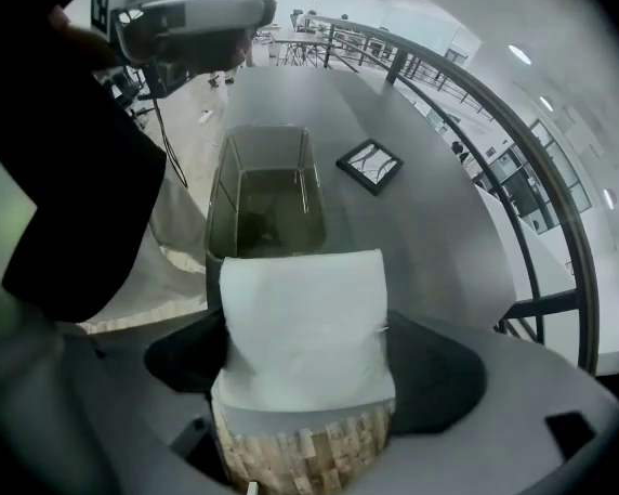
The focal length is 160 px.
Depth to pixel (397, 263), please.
28.9 cm.
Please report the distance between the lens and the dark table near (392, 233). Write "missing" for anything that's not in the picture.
30.7 cm.
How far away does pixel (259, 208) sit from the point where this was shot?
29.3 cm.
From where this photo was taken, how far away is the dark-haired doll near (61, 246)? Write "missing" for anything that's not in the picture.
missing
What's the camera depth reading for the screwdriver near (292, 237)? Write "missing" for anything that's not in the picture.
missing
